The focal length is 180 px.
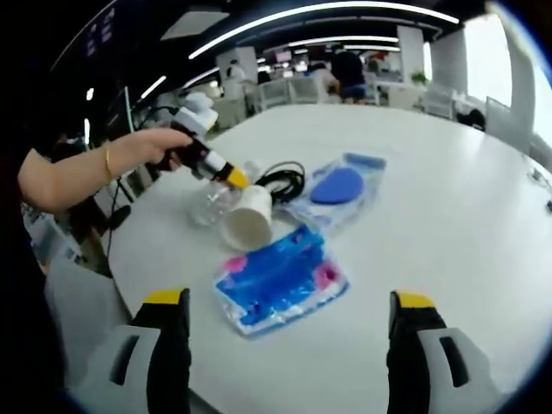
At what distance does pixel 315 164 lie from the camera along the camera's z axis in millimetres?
397

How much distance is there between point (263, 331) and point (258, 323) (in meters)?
0.01

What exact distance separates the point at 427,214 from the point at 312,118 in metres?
0.62

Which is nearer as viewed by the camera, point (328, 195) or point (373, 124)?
point (328, 195)

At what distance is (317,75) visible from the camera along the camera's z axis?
2024 millimetres

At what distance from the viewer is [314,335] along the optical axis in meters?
0.15

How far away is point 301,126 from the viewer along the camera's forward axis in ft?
2.08

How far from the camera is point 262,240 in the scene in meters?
0.24

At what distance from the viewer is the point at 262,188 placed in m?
0.28

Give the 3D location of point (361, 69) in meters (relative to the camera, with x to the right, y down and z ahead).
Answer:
(1.129, -1.906, 1.804)

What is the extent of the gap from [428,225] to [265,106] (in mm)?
3300

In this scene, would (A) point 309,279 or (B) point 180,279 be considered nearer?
(A) point 309,279

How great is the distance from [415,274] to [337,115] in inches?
28.14

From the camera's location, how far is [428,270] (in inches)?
6.28

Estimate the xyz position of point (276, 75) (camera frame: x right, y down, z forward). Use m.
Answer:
(-0.040, -2.567, 2.939)

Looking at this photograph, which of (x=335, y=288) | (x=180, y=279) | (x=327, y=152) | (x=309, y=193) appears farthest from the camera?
(x=327, y=152)

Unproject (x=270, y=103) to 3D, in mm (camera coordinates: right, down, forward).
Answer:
(-114, -1829, 2894)

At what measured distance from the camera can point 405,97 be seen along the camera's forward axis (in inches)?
77.44

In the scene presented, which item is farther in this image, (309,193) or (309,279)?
(309,193)

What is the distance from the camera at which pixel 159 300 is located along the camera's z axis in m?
0.08

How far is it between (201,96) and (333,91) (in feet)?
8.75

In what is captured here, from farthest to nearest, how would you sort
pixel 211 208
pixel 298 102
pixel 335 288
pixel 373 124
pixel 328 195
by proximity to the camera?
pixel 298 102
pixel 373 124
pixel 211 208
pixel 328 195
pixel 335 288

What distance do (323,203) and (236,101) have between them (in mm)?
3691
